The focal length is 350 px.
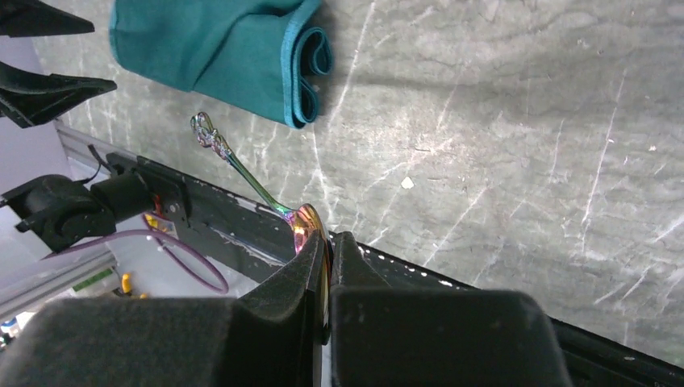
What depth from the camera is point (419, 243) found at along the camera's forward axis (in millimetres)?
287

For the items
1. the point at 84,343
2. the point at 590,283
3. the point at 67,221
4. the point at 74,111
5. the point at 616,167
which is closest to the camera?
the point at 84,343

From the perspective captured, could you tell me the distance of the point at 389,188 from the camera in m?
0.282

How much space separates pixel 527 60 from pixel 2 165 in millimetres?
809

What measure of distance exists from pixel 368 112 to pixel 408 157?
0.151 feet

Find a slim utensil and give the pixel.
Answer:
(242, 170)

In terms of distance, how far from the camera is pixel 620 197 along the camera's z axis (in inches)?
7.70

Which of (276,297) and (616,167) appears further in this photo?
(616,167)

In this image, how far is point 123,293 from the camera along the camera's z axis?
0.782 meters

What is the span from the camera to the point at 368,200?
300 millimetres

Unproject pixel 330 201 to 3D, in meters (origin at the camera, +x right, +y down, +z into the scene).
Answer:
(-0.017, 0.009, 0.326)

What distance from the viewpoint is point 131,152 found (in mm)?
520

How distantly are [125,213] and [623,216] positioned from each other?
21.35 inches

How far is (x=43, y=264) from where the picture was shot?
26.76 inches

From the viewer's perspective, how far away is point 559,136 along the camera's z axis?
0.201 m

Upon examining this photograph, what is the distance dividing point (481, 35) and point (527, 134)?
6.5 cm

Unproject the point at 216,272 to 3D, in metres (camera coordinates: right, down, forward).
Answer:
(-0.189, 0.116, 0.500)

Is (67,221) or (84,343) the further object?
(67,221)
